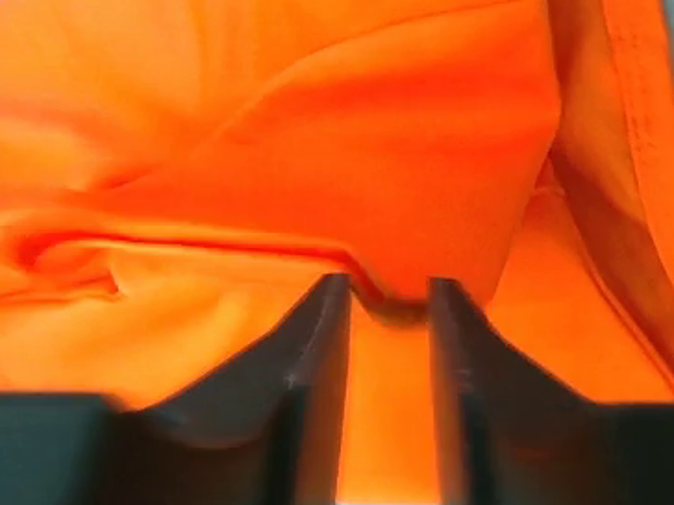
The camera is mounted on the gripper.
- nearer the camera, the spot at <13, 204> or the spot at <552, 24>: the spot at <552, 24>
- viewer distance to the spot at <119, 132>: 29.0 cm
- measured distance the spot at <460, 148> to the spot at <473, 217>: 2.1 cm
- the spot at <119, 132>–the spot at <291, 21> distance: 9.5 cm
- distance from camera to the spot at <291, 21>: 23.3 cm
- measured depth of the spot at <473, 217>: 21.0 cm
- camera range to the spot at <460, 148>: 21.2 cm
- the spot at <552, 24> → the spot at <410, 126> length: 5.2 cm
